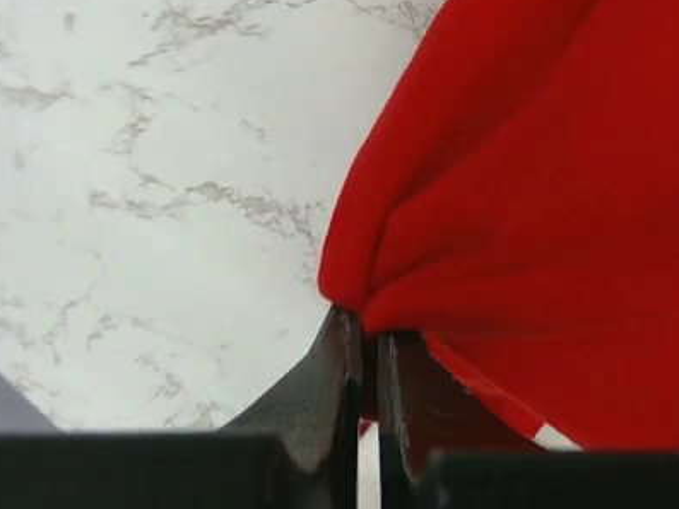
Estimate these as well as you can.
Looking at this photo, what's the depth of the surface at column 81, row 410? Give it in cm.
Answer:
51.3 centimetres
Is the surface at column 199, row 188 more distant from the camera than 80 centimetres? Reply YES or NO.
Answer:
NO
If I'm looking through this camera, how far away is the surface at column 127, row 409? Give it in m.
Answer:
0.487 metres
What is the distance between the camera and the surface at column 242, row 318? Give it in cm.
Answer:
41.4 centimetres
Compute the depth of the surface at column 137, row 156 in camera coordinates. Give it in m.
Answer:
0.420 metres
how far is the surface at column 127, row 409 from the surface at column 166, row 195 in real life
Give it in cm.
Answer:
16.7 centimetres
